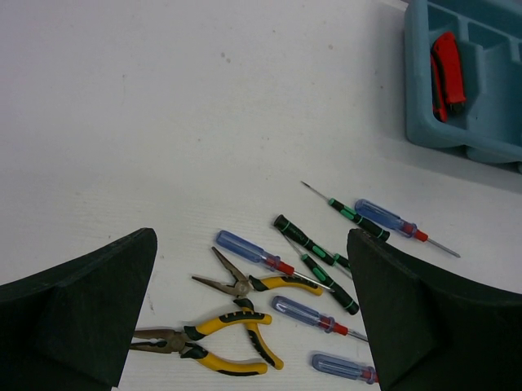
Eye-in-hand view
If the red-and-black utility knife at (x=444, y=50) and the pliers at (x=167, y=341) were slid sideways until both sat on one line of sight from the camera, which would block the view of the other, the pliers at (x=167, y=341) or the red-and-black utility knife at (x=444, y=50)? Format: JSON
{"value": "the pliers"}
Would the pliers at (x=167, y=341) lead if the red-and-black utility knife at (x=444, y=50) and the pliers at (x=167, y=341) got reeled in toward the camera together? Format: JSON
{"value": "yes"}
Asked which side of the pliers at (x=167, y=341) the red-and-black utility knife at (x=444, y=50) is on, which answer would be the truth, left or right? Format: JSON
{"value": "right"}
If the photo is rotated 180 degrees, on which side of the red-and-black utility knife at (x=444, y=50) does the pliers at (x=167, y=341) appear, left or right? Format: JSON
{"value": "right"}
